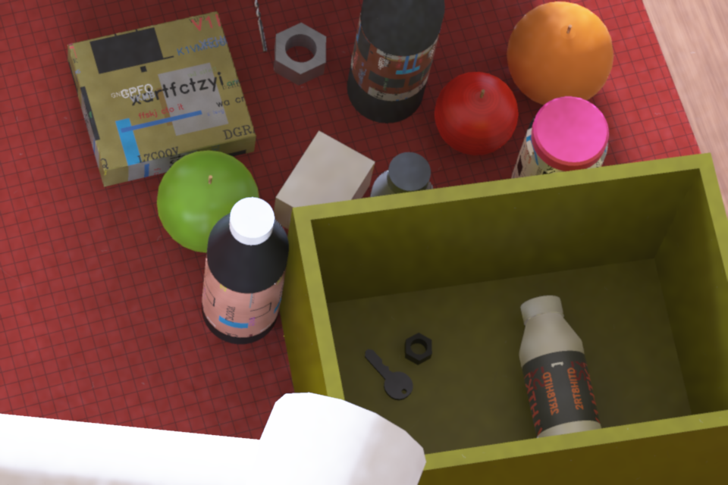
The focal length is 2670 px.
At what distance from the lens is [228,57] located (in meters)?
2.035

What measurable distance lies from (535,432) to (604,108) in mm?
276

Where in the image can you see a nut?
[306, 41]

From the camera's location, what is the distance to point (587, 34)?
2022 mm

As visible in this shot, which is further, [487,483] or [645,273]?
[645,273]

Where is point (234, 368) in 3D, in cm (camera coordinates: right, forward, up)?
(-9.5, 197.0, -9.3)

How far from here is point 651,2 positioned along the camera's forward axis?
3.168 m

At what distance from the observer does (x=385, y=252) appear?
1.920m

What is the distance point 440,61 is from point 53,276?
13.76 inches

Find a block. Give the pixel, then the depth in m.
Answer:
(324, 177), 1.989 m

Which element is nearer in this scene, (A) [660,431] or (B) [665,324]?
(A) [660,431]

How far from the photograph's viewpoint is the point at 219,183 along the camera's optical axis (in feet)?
6.400

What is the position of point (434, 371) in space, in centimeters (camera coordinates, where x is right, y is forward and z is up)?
(5.3, 198.1, -9.6)

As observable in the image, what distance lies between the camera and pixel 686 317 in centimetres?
196.4

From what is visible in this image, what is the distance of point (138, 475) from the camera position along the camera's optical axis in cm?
161.8

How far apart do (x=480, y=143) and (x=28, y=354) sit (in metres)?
0.373

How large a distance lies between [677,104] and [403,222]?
321 millimetres

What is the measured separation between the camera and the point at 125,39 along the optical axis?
80.04 inches
